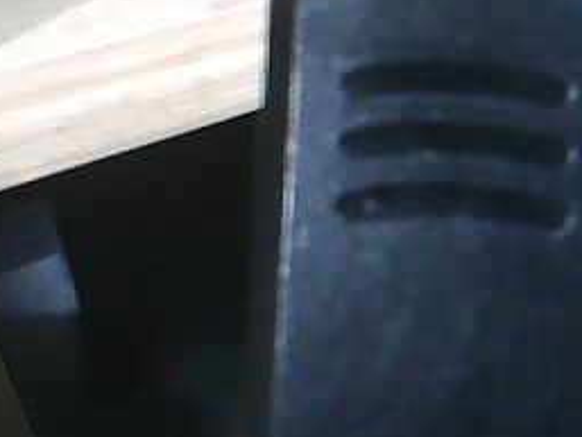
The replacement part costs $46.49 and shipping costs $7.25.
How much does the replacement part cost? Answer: The replacement part costs $46.49.
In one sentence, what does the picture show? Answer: It shows a blurry close-up of a dark, slotted panel beside a pale wooden surface, with a shadowy area below the wood.
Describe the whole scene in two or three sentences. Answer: A dark blue-grey panel with a worn, pale edge fills the right side of this blurry close-up, and it has dark horizontal slots near its top. At the upper left is a piece of light wood with visible grain. Below the wood is a deep shadow, with a dim bluish-grey shape at the far left.
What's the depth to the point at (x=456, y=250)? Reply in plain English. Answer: The point at (x=456, y=250) sits about 3.4 inches away.
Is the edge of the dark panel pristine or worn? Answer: It looks worn, with a pale, scuffed line along it.
